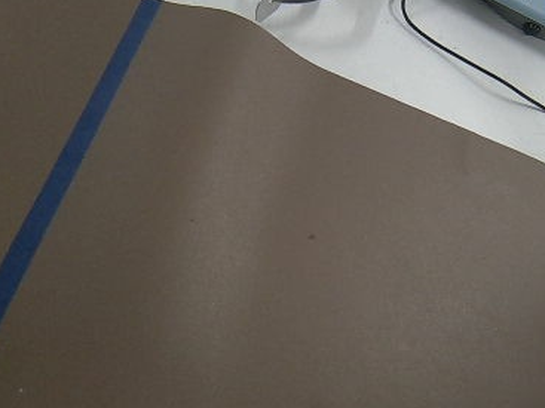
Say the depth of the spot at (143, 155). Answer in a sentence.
The spot at (143, 155) sits about 34.6 cm away.

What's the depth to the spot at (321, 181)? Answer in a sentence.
Its depth is about 36.9 cm.

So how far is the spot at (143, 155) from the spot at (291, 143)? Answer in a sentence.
I get 8.0 cm.

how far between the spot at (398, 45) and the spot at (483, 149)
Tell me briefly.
Somewhere around 22.3 cm.

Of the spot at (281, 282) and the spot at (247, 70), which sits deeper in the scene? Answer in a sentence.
The spot at (247, 70) is deeper.

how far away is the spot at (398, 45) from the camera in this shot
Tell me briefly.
61.5 cm, roughly.

